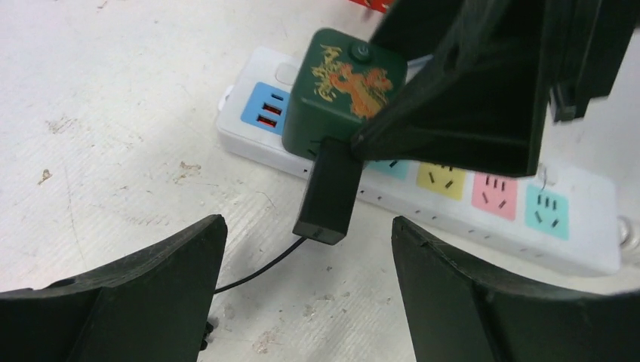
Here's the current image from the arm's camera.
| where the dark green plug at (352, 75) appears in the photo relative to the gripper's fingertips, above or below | above |
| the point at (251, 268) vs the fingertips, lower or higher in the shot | lower |
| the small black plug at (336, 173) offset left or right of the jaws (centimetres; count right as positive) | 1.4 |
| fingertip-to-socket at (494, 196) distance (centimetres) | 15.3 |
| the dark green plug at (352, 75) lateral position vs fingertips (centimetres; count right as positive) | 2.2 |
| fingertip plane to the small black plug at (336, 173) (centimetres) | 3.0 |
